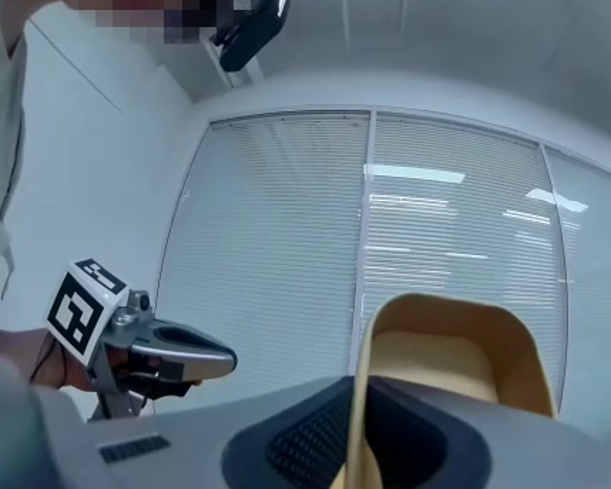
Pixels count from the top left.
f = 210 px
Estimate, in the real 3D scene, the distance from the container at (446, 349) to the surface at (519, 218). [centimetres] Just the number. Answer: 109.9
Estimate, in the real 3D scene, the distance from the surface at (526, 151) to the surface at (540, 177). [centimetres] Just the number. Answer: 17.9
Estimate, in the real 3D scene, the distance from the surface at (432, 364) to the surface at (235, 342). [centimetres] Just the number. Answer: 95.5
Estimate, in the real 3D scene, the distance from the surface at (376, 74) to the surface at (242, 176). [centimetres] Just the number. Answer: 103.7
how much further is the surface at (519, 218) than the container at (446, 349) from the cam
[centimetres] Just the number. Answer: 59.7
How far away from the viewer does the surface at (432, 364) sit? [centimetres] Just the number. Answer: 10.9
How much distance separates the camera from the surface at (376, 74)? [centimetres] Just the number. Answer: 115.8
